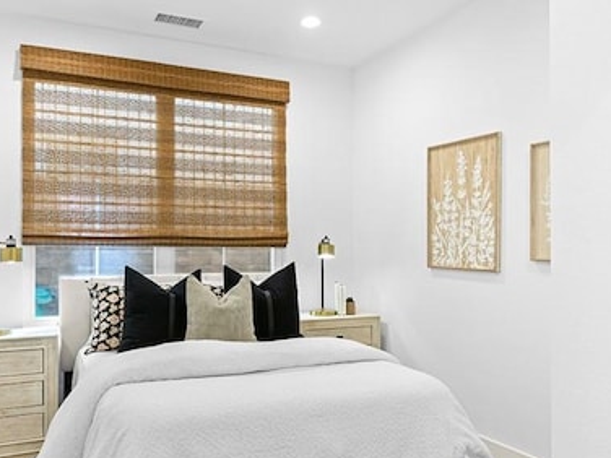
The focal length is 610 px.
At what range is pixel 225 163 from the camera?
14.7ft

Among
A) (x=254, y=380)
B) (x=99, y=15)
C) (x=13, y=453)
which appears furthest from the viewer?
(x=99, y=15)

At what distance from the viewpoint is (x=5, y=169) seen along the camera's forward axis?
3.82 metres

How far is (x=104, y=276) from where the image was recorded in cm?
406

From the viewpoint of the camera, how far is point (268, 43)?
4422 millimetres

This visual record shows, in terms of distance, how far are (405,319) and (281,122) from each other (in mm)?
1748

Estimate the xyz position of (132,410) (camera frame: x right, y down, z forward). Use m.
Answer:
(-0.60, 0.62, 2.04)

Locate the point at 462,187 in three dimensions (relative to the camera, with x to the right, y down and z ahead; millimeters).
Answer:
(956, -248, 3794)

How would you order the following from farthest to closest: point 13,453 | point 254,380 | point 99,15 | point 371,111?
point 371,111 > point 99,15 > point 13,453 > point 254,380

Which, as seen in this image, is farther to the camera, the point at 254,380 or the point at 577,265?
the point at 254,380

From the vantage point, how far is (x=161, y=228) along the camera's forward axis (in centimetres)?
419

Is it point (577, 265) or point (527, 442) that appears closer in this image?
point (577, 265)

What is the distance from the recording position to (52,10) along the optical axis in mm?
3810

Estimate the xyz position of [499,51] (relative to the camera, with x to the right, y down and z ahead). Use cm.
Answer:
(110, -101, 359)

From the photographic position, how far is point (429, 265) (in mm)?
4046

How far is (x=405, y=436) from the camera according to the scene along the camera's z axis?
2301mm

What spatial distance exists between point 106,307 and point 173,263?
963mm

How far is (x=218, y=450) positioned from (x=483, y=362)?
2.10 meters

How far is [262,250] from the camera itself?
468cm

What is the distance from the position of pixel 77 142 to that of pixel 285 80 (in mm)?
1639

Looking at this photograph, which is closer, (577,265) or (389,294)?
(577,265)

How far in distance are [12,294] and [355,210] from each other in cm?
260

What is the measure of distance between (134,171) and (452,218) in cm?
213
